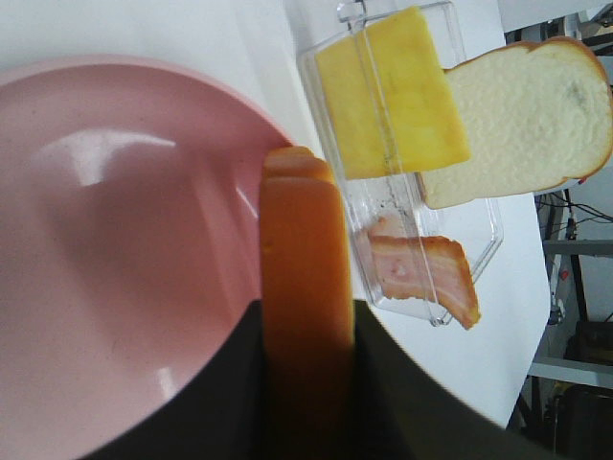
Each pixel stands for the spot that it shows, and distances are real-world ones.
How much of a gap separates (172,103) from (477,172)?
0.788ft

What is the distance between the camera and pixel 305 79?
286mm

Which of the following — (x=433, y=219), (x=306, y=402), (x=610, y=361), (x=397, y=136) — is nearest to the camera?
(x=306, y=402)

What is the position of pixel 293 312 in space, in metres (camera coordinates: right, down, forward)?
(-0.002, 0.019, 0.086)

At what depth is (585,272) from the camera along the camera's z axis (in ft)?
11.58

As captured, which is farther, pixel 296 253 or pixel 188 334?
pixel 188 334

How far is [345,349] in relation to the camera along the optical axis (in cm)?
8.8

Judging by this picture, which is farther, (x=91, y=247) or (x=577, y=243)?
(x=577, y=243)

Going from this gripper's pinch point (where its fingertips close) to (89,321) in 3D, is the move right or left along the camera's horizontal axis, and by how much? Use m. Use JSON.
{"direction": "left", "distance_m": 0.078}

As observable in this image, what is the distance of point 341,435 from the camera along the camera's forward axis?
0.09 m

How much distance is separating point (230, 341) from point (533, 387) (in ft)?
9.88

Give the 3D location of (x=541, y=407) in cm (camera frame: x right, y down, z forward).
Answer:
(126.6, 106.4, 255.4)

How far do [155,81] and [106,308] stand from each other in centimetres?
8.7

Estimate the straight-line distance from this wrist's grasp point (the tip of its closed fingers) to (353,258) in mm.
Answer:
194

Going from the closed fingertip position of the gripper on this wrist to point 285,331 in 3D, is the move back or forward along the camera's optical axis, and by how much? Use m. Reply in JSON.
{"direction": "back", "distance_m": 0.035}

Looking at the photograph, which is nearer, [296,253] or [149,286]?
[296,253]

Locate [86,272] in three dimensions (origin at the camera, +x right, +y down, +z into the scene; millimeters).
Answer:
(-80, 23, 174)

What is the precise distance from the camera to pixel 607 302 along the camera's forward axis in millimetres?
3497

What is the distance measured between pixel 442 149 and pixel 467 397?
293 mm

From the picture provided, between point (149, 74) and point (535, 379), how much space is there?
2.98 m

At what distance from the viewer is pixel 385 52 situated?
242mm

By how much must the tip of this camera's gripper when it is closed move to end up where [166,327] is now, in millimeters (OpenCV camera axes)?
(-58, 18, 77)

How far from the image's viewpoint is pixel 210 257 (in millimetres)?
215

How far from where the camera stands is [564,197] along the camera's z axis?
314.4cm

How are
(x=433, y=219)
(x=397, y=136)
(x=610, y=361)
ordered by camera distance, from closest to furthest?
(x=397, y=136)
(x=433, y=219)
(x=610, y=361)

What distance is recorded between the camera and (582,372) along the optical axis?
5.634 feet

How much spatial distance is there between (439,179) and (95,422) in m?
0.28
